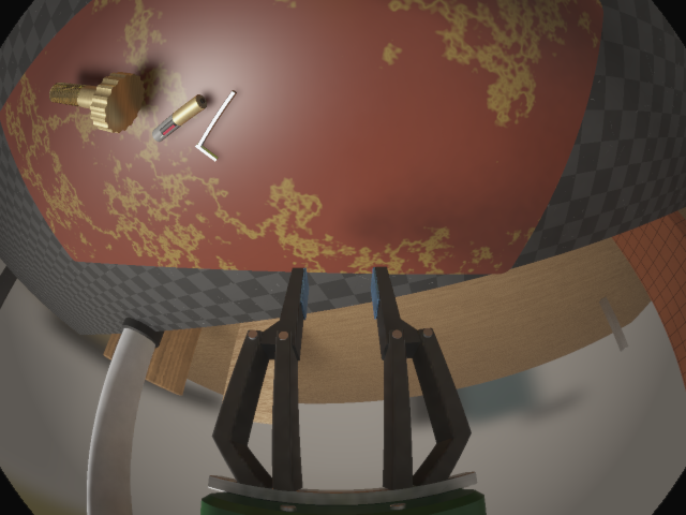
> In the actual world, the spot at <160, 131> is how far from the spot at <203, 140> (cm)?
3.1
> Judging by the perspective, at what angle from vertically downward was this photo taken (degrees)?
47
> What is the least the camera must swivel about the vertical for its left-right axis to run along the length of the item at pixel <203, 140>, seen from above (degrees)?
44
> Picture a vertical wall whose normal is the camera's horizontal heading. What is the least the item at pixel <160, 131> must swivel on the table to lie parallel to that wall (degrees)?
19
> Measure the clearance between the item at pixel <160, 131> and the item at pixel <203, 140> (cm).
0.7
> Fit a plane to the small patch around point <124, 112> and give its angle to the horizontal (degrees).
90
